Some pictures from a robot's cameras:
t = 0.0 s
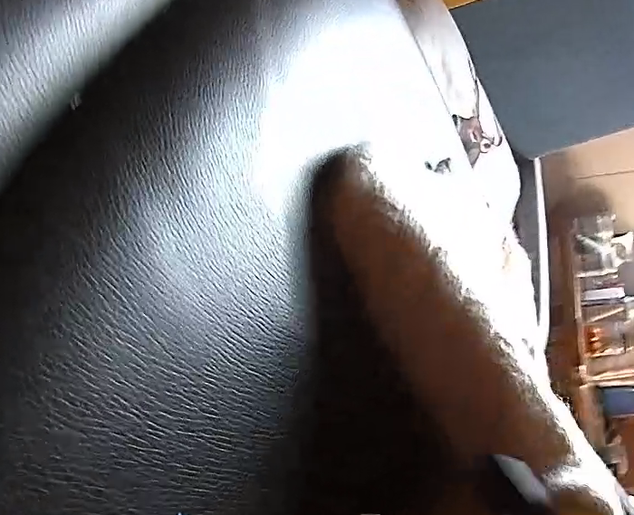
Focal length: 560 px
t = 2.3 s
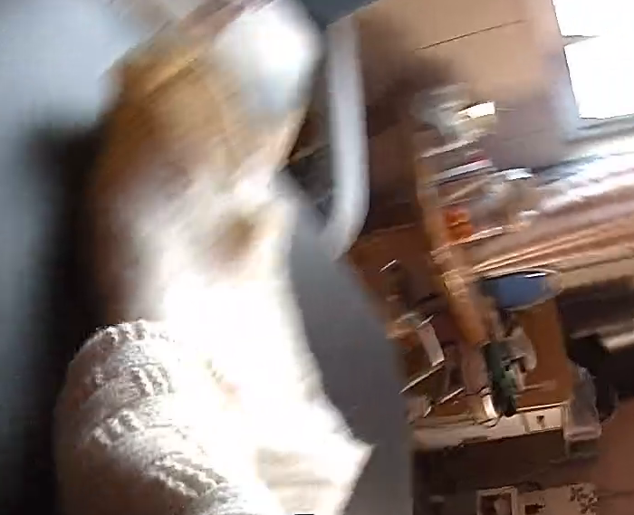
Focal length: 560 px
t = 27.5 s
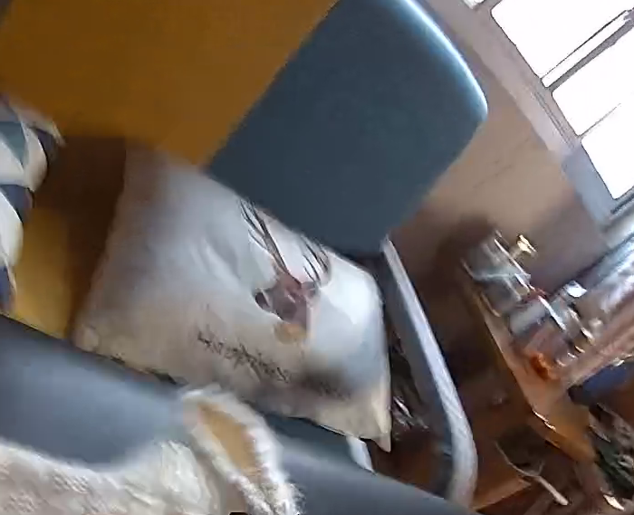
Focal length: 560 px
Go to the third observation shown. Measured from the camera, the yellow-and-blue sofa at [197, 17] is 729 mm away.
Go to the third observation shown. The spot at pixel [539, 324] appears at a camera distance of 1276 mm.
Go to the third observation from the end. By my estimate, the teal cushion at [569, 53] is 908 mm from the camera.
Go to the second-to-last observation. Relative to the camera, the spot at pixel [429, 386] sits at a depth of 1806 mm.
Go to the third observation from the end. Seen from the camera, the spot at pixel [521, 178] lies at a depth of 1105 mm.
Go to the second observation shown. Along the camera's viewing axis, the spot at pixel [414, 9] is 1206 mm out.
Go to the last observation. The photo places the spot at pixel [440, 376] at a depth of 853 mm.
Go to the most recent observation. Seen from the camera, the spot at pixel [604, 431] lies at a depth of 1625 mm.
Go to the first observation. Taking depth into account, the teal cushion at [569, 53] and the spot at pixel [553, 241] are 754 mm apart.
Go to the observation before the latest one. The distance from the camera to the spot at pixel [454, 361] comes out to 1696 mm.
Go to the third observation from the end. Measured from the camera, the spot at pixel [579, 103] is 976 mm away.
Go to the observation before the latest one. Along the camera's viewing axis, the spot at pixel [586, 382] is 2145 mm out.
